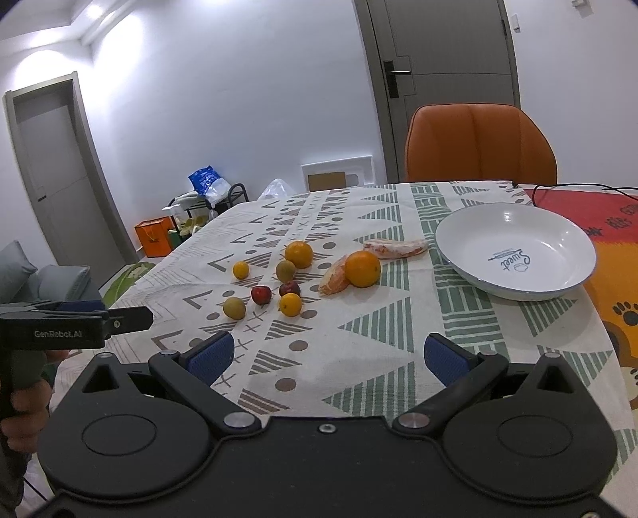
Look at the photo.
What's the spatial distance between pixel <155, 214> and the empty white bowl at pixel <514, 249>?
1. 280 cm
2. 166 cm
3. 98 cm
1
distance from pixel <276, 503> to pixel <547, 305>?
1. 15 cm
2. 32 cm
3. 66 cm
2
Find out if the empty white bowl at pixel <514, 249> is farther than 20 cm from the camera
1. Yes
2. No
1
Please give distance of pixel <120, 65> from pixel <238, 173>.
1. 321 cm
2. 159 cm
2
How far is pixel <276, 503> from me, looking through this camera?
4 cm.
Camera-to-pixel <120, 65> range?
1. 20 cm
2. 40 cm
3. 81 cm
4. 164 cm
4
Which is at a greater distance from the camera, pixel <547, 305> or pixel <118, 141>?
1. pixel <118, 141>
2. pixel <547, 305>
1
